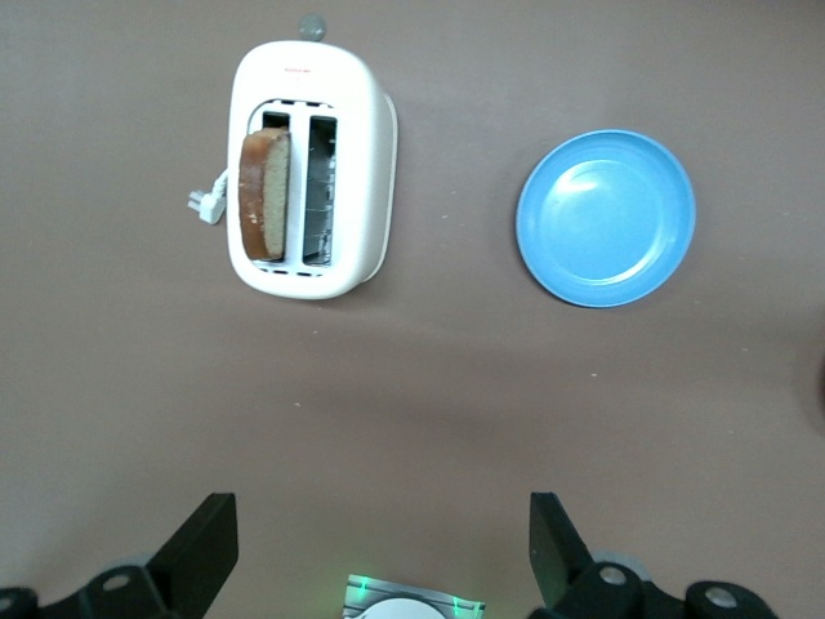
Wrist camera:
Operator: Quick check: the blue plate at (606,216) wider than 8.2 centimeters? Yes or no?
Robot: yes
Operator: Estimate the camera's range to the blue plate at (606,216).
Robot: It's 576 millimeters away.
